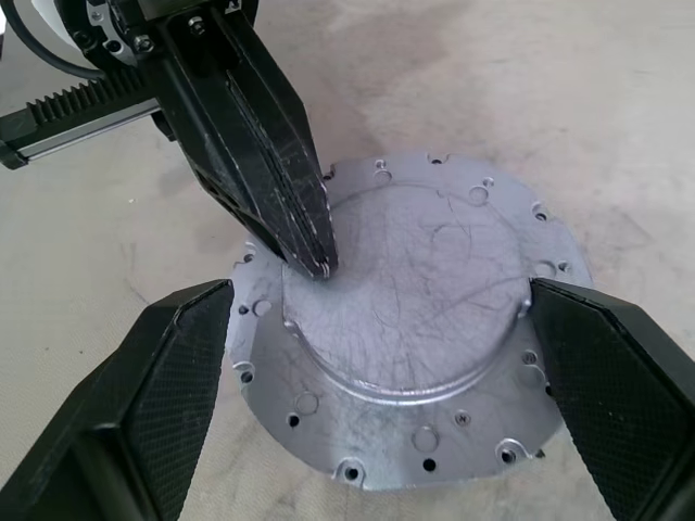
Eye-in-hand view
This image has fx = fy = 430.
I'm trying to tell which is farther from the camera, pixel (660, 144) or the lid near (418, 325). pixel (660, 144)
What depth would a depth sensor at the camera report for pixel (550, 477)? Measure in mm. 116
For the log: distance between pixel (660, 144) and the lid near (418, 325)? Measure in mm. 128
